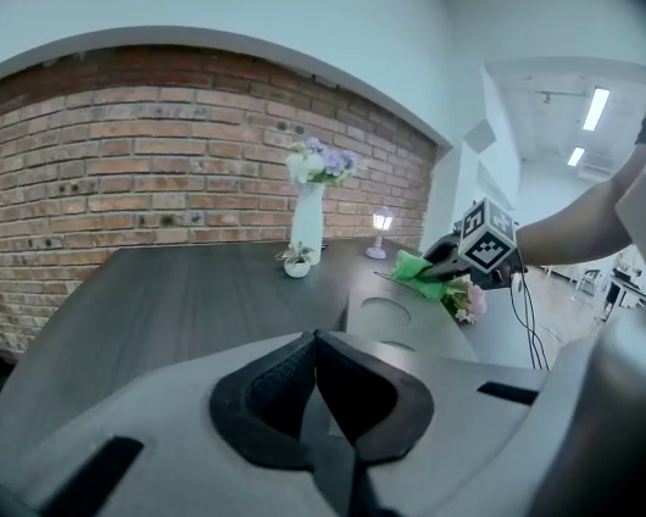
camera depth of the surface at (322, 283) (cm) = 44.8
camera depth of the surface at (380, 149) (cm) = 82.2
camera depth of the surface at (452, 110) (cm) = 85.0
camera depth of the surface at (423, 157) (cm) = 102.4
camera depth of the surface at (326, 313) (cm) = 33.9
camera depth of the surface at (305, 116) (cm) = 58.0
